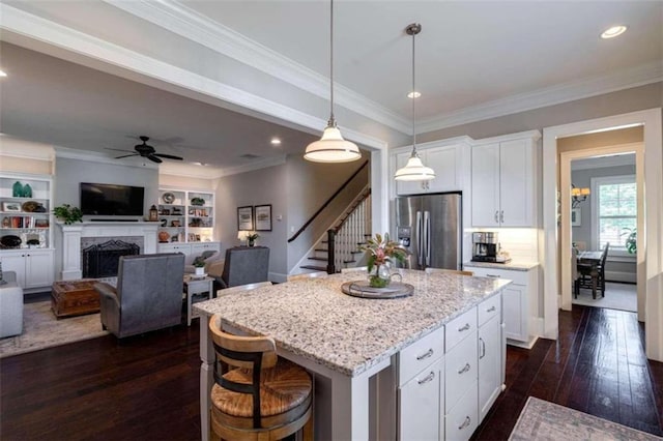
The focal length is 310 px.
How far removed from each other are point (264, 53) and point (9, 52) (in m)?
2.34

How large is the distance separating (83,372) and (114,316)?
31.7 inches

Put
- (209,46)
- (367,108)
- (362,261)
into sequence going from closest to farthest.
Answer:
(209,46) → (367,108) → (362,261)

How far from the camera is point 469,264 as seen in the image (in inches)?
153

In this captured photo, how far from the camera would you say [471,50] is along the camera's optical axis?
2.93m

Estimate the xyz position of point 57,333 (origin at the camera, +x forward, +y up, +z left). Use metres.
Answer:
(3.94, -1.42, 3.44)

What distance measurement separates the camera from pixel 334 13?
244cm

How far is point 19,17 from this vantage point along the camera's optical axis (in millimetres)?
1737

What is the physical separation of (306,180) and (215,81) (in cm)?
496

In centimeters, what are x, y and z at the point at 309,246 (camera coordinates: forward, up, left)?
(754, -63, 53)

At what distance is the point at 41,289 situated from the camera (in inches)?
251

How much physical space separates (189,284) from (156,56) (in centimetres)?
315

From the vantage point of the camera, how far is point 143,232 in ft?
24.7

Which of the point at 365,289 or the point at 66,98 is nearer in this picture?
the point at 365,289

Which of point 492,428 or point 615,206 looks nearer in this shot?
point 492,428

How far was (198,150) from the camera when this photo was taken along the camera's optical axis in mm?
6773

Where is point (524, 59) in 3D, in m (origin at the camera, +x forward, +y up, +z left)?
(3.11, 1.60, -1.91)

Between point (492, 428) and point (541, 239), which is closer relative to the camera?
point (492, 428)

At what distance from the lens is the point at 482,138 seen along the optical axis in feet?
14.4

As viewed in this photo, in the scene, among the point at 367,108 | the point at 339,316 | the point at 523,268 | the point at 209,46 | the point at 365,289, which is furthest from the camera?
the point at 367,108

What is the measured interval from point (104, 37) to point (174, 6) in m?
0.55

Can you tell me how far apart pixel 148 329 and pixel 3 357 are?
4.26 feet

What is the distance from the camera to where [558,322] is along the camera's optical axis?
4434 millimetres
